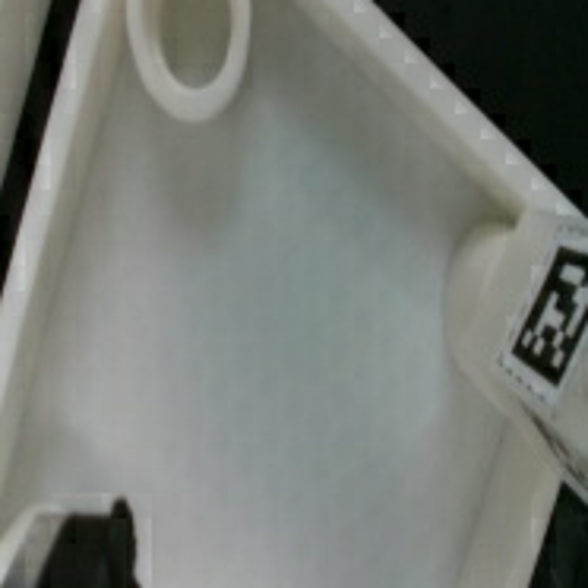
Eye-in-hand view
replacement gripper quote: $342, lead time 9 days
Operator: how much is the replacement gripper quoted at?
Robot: The replacement gripper is quoted at $342.
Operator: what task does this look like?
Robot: Unclear, maybe picking from a tray
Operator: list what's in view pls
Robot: A pale shallow tray, a white ring, a white part with a black-and-white square marker, and a dark object at the bottom left corner.
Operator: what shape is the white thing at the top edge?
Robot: An oval ring
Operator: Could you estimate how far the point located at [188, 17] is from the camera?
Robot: About 162 mm
